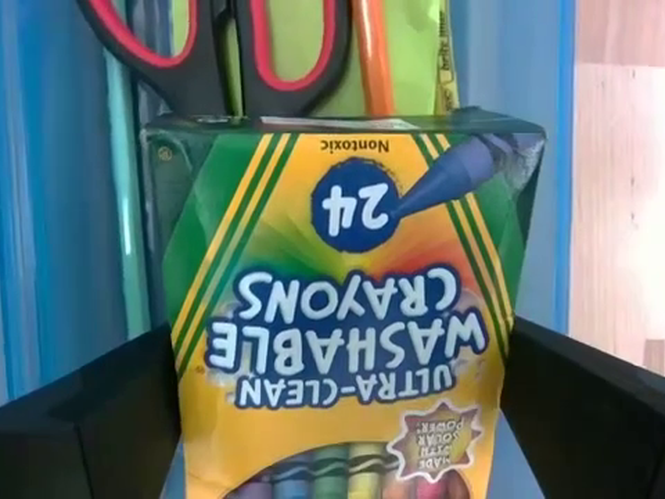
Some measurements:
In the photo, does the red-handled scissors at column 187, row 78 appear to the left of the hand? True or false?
True.
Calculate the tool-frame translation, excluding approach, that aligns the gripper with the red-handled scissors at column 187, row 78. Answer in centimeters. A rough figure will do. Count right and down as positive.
[-4, -6]
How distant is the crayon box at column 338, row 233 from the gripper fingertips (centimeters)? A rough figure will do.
4
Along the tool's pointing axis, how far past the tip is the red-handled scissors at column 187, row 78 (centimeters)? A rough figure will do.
4
